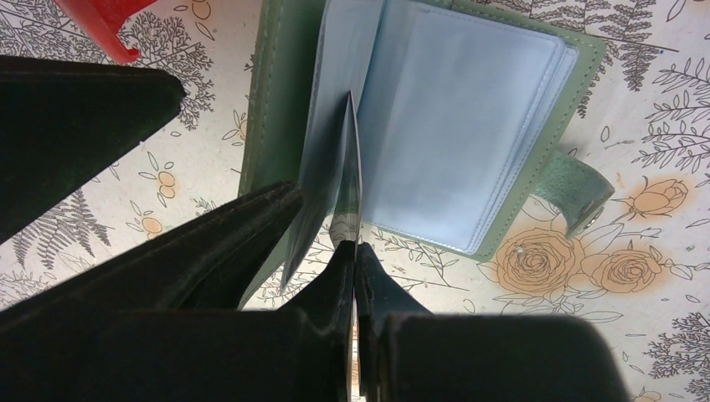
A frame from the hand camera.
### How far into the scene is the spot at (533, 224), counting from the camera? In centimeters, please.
17cm, roughly.

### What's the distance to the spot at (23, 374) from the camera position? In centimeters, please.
The camera is 4cm from the spot at (23, 374).

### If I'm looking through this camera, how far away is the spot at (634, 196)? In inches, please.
It's roughly 6in from the lens.

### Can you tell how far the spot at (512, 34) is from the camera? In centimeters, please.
Looks like 13cm.

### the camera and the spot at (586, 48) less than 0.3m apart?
Yes

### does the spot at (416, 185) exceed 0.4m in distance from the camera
No

